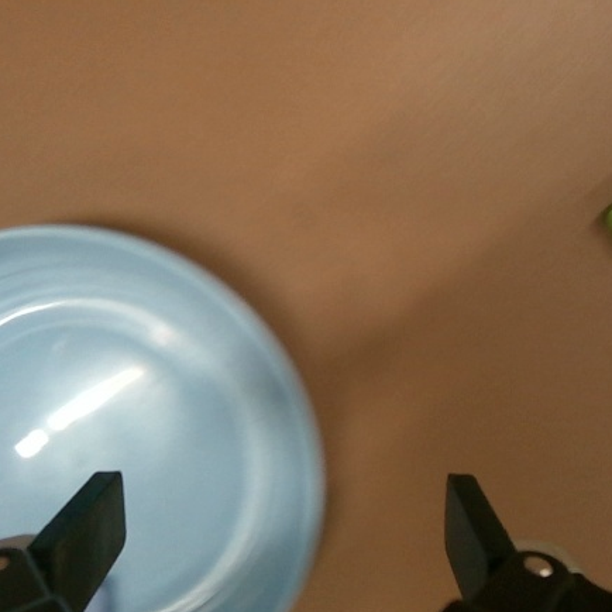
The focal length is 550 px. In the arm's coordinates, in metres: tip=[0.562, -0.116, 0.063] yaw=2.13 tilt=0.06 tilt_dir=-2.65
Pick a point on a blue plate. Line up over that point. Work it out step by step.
Blue plate: pixel (40, 356)
Spot straight below the gripper: (292, 453)
Gap right in the image ~ -0.103 m
Gap up in the image ~ 0.039 m
Image right, in the arm's axes = (cos(yaw), sin(yaw)) = (cos(2.13), sin(2.13)) = (-0.531, 0.848)
Image up, in the arm's axes = (-sin(yaw), cos(yaw)) = (-0.848, -0.531)
Move = gap right * image right + gap up * image up = -0.103 * (-0.531, 0.848) + 0.039 * (-0.848, -0.531) = (0.022, -0.108) m
Target = tip + move = (0.562, -0.116) + (0.022, -0.108) = (0.584, -0.224) m
Distance to move = sqrt(0.022**2 + (-0.108)**2) = 0.110 m
Lined up to begin with (within 0.02 m)? 0.110 >= 0.02, so no
